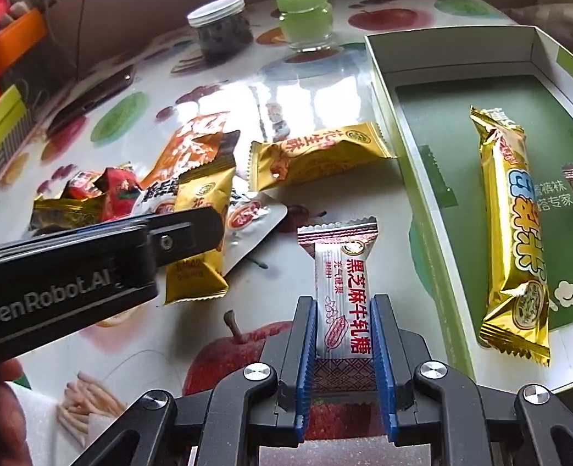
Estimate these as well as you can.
**Give me the depth of the spot at pixel (484, 101).
(1) 7 inches
(2) 4 inches**
1

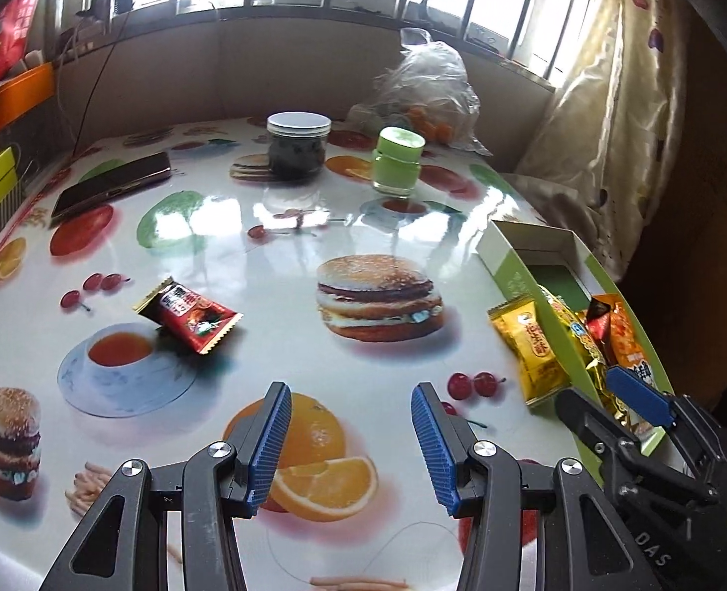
**Give me the depth of the spot at pixel (130, 243).
(1) 18 inches
(2) 39 inches
(3) 8 inches**
3

